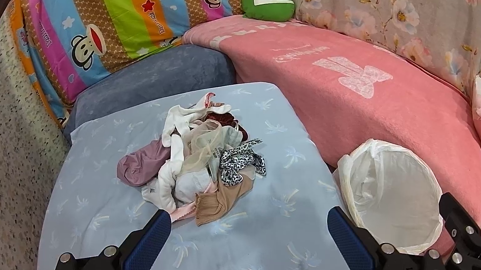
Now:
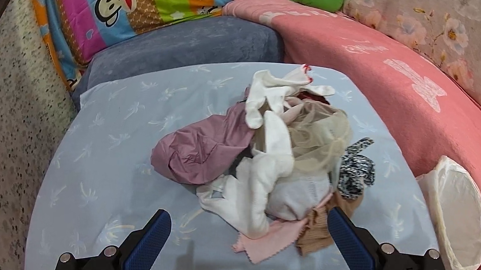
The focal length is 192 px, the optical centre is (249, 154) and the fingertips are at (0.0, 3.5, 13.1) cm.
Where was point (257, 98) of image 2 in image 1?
[169, 127]
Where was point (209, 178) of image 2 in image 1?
[144, 180]
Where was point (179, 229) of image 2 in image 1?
[133, 214]
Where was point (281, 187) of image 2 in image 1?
[178, 181]
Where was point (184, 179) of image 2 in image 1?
[132, 183]
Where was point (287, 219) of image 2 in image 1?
[187, 201]
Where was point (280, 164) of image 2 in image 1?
[171, 166]
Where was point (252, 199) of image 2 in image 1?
[159, 189]
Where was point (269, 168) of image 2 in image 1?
[165, 170]
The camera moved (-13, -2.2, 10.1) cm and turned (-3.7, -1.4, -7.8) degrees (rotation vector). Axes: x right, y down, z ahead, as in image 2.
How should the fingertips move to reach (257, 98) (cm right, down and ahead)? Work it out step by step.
In image 1: (169, 127)
Lens distortion: too large to triangulate
Depth by eye ≈ 20.7 cm
Right of the camera ≈ 0.9 cm
Down from the camera ≈ -6.2 cm
Offset = (right, down, depth) - fingertips = (0.9, -6.2, 20.7) - (0.0, 3.5, 13.1) = (0.9, -9.7, 7.6) cm
Would the fingertips close on that exact spot? no
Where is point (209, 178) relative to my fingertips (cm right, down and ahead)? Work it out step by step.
In image 1: (144, 180)
Lens distortion: too large to triangulate
Depth by eye ≈ 18.5 cm
Right of the camera = (x - centre x) · depth / focal length = (209 - 249) · 18.5 / 192 = -3.9 cm
Down from the camera = (y - centre y) · depth / focal length = (178 - 154) · 18.5 / 192 = 2.3 cm
Offset = (right, down, depth) - fingertips = (-3.9, 2.3, 18.5) - (0.0, 3.5, 13.1) = (-3.9, -1.2, 5.4) cm
Would the fingertips close on that exact spot? no
